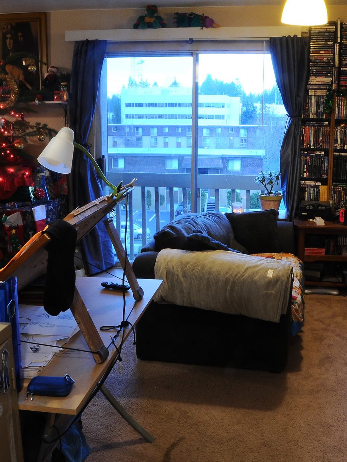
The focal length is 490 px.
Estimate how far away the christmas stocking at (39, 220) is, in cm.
427.7
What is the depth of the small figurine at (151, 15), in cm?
438.3
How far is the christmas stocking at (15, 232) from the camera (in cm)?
403.9
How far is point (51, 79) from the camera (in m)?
4.621
